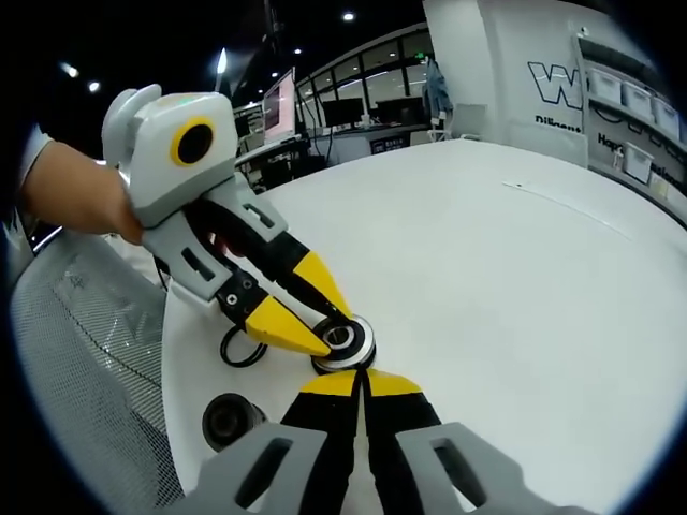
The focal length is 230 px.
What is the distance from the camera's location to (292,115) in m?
0.58

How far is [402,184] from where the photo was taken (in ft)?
1.33

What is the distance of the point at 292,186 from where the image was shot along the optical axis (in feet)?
1.78

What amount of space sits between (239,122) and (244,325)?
369.0cm

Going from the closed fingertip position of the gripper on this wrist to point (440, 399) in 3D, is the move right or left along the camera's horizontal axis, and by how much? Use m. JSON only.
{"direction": "right", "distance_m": 0.045}

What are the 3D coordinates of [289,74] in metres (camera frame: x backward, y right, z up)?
(-0.506, -0.200, 0.595)

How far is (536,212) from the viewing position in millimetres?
247

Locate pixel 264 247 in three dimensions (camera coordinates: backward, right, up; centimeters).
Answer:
(-13.1, -5.4, 1.0)

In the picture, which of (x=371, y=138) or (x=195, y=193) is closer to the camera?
(x=195, y=193)

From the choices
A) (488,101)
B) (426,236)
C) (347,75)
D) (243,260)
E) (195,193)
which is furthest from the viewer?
(347,75)

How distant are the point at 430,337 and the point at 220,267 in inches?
5.38

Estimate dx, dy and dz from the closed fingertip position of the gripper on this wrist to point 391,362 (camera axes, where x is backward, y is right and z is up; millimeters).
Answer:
(-7, 20, 1)

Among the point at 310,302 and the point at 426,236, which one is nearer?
the point at 310,302

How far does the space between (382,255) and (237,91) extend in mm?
974

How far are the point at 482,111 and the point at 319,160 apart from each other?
1852mm

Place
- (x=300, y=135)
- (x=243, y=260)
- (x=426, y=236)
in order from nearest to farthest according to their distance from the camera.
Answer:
(x=426, y=236)
(x=243, y=260)
(x=300, y=135)

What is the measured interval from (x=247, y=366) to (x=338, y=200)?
31.0 centimetres

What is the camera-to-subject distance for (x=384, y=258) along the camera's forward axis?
22.3 cm

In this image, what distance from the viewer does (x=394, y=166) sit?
1.714 ft

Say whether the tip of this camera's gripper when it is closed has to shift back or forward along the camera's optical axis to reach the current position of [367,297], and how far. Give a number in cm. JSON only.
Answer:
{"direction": "forward", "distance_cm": 5.8}

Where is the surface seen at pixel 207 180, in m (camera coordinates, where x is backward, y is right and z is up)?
(-0.102, -0.081, 0.047)

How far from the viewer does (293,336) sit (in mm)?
112

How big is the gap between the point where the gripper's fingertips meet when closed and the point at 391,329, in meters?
0.04

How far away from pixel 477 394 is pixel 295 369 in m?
0.12

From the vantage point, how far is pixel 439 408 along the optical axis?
0.10m

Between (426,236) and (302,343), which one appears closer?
(302,343)

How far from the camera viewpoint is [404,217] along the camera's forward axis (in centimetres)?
28.9
